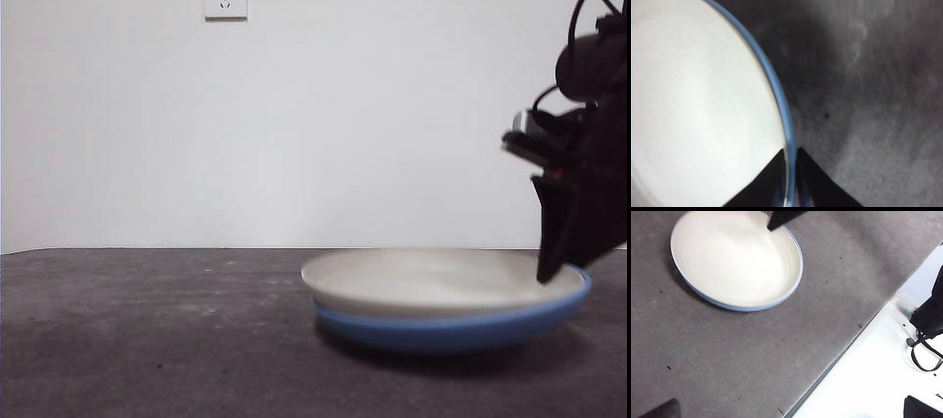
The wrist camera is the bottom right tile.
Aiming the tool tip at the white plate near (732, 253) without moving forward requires 104 millimetres to the left and 18 millimetres up.
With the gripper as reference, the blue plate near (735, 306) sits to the left.
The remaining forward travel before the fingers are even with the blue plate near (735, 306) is 336 millimetres.
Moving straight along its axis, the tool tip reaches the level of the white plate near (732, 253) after 425 millimetres.
